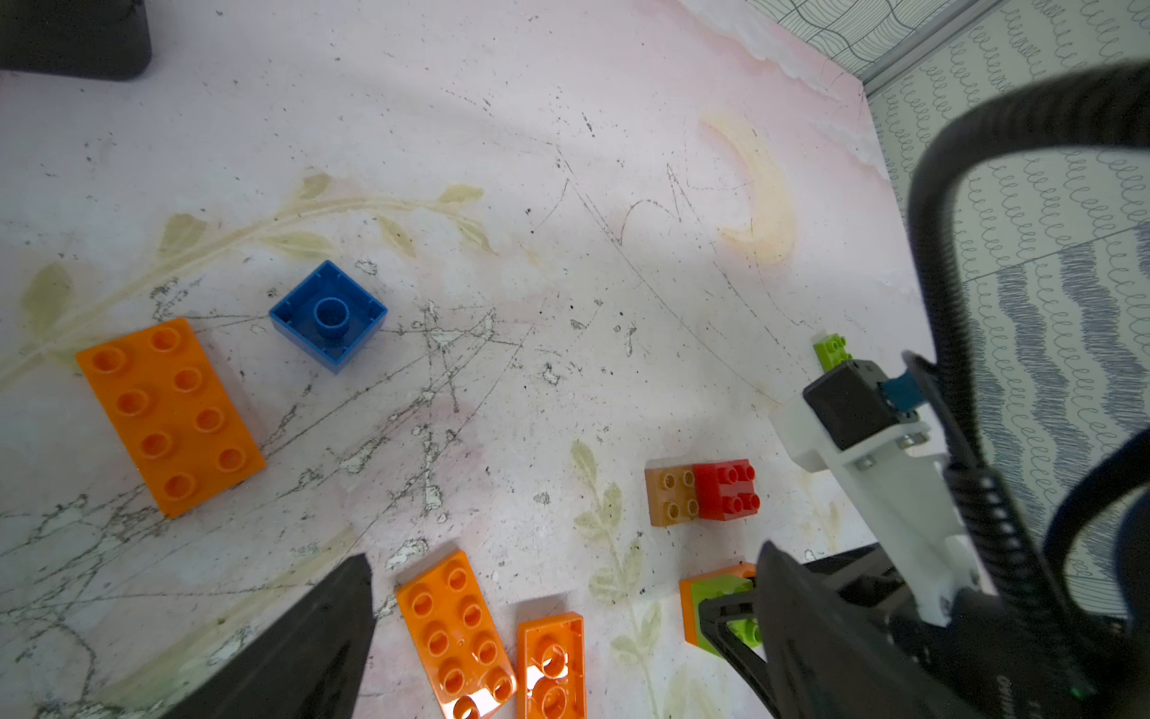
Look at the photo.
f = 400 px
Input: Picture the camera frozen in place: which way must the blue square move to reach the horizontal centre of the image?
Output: right
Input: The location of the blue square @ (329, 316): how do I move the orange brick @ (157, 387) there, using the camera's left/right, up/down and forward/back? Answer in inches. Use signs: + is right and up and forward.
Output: [1.8, 1.1, 1.1]
